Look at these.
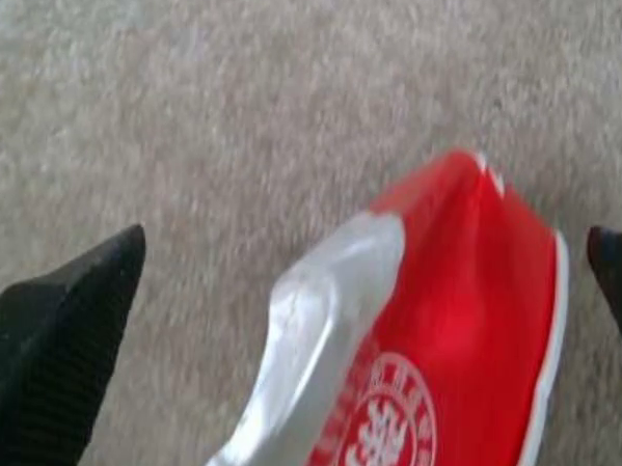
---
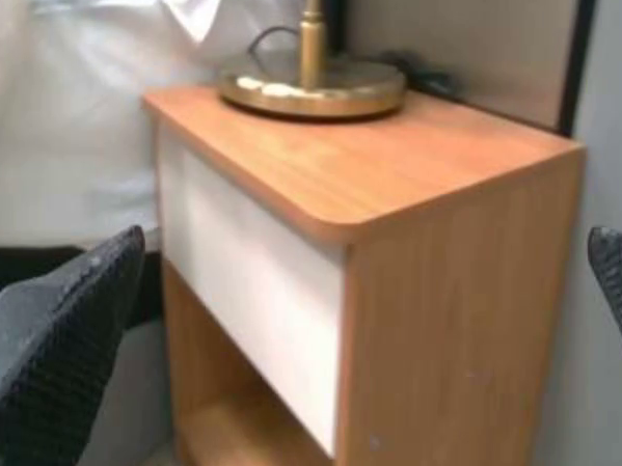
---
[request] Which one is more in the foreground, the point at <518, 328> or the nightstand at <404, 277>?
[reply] nightstand at <404, 277>
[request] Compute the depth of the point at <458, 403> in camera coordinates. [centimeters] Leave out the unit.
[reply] 52.9
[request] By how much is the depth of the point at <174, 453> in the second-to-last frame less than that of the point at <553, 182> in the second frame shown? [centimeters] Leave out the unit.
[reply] 36.9
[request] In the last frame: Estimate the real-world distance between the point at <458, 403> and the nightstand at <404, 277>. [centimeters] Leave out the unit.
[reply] 17.5
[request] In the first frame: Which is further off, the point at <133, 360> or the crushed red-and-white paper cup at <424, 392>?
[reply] point at <133, 360>
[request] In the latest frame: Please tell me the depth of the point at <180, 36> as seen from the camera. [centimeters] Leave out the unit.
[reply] 67.7
